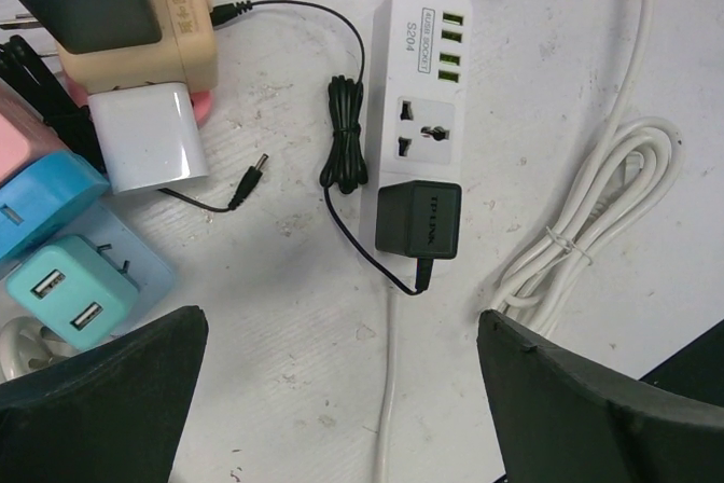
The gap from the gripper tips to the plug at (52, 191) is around four inches.
